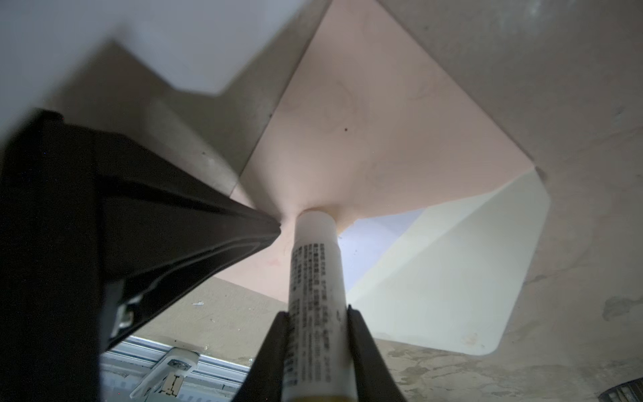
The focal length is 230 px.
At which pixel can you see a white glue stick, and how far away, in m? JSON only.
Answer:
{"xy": [316, 265], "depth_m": 0.096}

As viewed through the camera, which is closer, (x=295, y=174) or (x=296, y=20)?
(x=296, y=20)

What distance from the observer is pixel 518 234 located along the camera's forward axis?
131 millimetres

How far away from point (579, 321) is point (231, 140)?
0.934 ft

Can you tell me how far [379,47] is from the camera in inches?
3.25

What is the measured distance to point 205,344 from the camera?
0.21 m

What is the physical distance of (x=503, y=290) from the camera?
6.25 inches

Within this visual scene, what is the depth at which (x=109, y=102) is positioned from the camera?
0.311 feet

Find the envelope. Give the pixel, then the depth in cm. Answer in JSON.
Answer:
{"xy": [365, 139], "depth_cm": 10.0}

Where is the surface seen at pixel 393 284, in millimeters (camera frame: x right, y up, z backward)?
(52, -55, -154)

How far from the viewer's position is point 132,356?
0.23 meters

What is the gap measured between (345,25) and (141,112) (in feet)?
0.29

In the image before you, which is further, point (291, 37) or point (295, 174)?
point (295, 174)

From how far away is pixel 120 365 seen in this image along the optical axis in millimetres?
232

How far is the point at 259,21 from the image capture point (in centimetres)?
7.9

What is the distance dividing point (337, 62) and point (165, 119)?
0.08m

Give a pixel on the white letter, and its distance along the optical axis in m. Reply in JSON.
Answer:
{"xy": [379, 236], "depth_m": 0.131}

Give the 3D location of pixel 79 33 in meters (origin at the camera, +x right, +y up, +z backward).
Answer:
(-0.087, 0.056, -0.082)

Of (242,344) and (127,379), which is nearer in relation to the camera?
(242,344)

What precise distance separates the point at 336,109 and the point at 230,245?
6.8 cm
